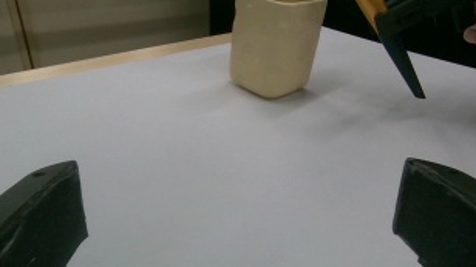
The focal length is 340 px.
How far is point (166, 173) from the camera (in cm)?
27.2
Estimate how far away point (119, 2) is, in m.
1.501
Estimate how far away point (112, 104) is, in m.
0.366
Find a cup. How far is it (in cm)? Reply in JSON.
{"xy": [275, 39], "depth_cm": 35.1}
